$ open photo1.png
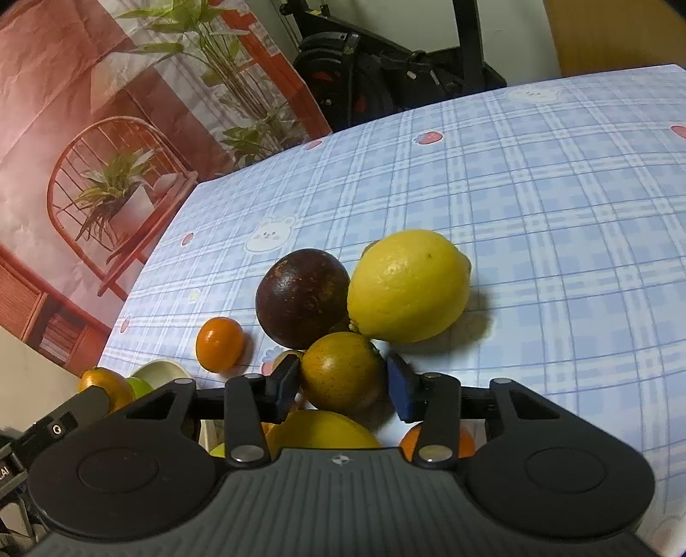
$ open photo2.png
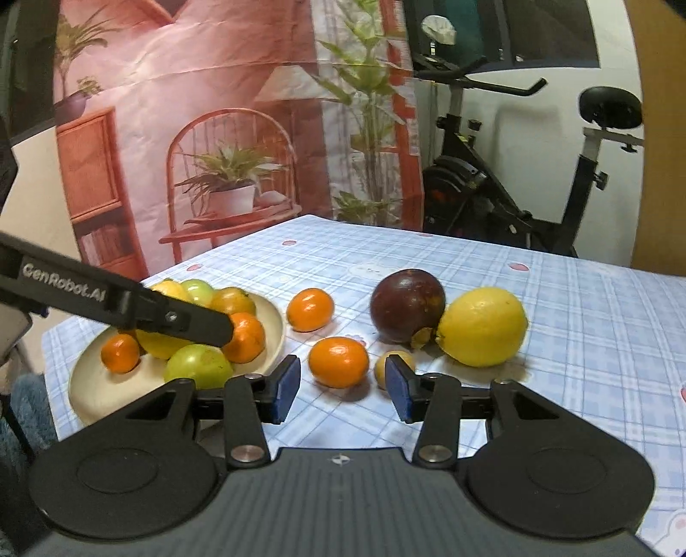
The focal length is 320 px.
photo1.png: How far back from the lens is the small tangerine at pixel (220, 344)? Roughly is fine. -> 22 cm
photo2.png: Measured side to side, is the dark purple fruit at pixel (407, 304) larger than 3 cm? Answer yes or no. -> Yes
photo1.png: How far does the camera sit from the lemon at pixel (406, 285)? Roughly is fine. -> 14 cm
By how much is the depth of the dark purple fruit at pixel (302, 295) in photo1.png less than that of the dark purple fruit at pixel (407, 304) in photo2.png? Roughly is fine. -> 5 cm
